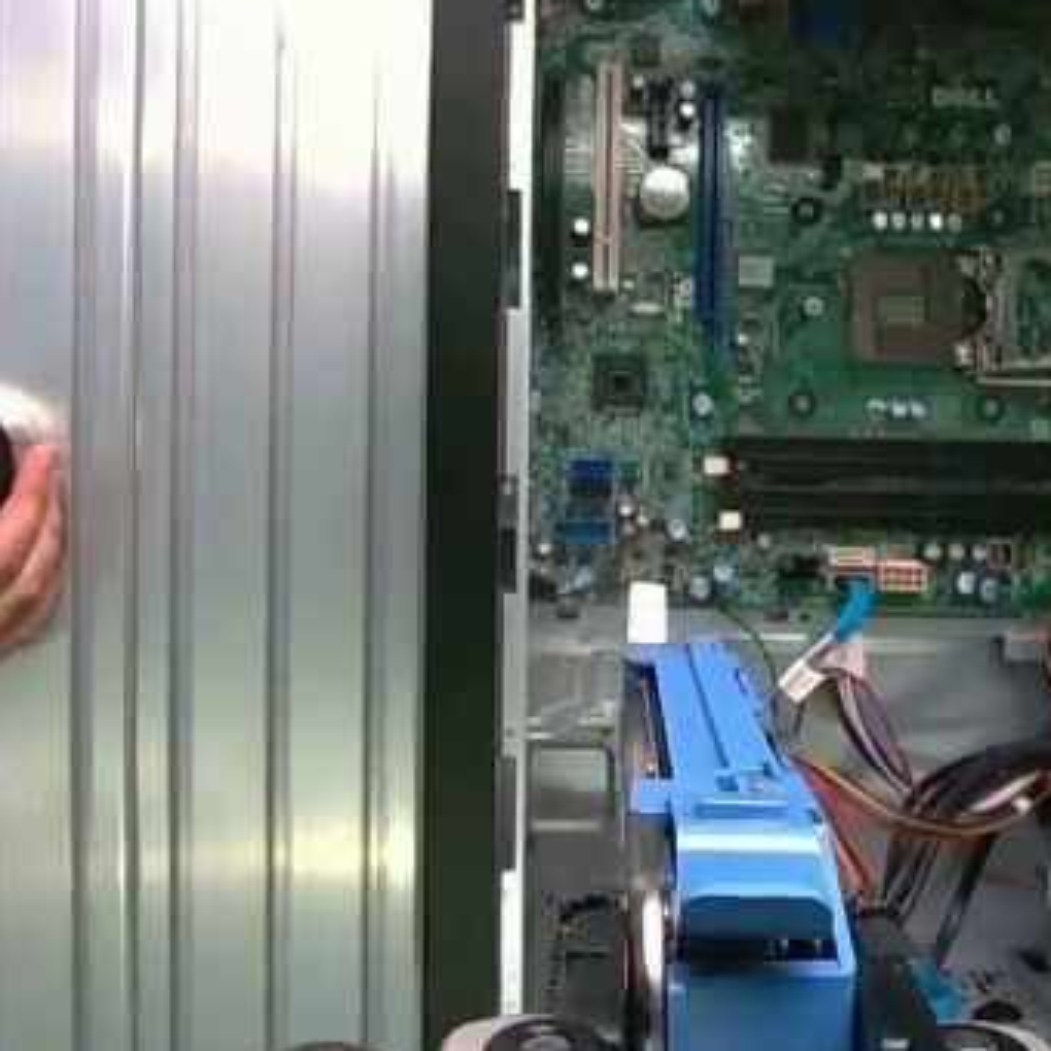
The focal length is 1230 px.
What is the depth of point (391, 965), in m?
0.497
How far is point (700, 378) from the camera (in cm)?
47.6
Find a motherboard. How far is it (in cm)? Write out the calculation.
Pixel: (842, 295)
Edges: (834, 588), (850, 41)
Apparent size = sqrt((850 - 834)^2 + (588 - 41)^2) = 547 px
Physical size: about 21.3 cm
Depth = focal length * physical size / apparent size = 1230 * 21.3 / 547 = 47.9 cm
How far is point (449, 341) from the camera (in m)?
0.319
